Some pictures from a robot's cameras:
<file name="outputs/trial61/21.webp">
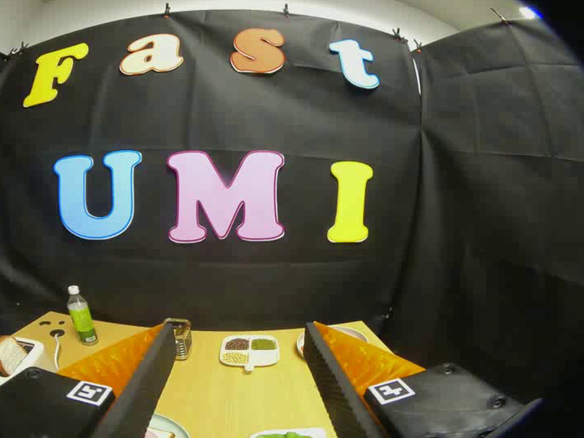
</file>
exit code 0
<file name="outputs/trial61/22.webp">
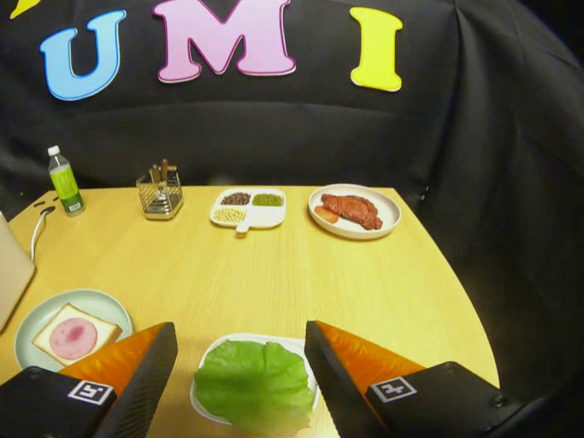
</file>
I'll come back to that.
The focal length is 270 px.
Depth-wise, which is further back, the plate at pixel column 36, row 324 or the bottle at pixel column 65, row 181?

bottle

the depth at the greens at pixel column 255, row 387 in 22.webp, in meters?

0.228

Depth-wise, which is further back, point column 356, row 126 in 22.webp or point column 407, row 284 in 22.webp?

point column 356, row 126 in 22.webp

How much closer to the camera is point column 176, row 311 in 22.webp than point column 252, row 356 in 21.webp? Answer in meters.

0.280

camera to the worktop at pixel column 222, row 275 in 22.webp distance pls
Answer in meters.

0.409

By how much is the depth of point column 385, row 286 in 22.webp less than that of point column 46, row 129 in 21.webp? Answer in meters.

0.229

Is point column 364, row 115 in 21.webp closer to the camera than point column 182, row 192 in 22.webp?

Nope

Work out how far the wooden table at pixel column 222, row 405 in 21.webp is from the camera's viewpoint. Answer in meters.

0.415

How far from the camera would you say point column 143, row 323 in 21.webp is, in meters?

0.762

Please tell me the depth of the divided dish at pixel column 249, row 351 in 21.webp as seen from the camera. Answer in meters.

0.635

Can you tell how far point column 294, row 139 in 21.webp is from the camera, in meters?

0.876

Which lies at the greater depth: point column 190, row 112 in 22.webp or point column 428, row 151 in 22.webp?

point column 428, row 151 in 22.webp

